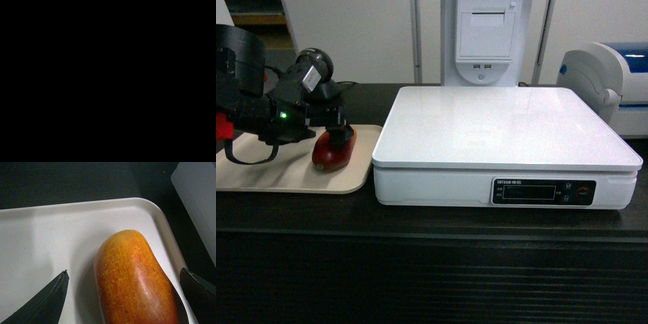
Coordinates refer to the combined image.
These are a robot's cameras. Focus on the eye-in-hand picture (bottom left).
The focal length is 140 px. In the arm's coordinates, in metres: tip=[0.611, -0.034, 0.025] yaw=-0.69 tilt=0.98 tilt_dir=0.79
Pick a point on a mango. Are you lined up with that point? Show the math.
Mango: pixel (138, 280)
Spot straight below the gripper: (123, 276)
Offset right in the image ≈ 0.006 m
Offset up in the image ≈ -0.006 m
Image right, in the arm's axes = (cos(yaw), sin(yaw)) = (cos(-0.69), sin(-0.69)) = (0.771, -0.637)
Image up, in the arm's axes = (-sin(yaw), cos(yaw)) = (0.637, 0.771)
Move = offset right * image right + offset up * image up = 0.006 * (0.771, -0.637) + (-0.006) * (0.637, 0.771) = (0.001, -0.008) m
Goal = tip + move = (0.611, -0.034) + (0.001, -0.008) = (0.612, -0.042) m
Distance to move = sqrt(0.001^2 + (-0.008)^2) = 0.008 m
Lined up (within 0.02 m)? 0.008 < 0.02, so yes
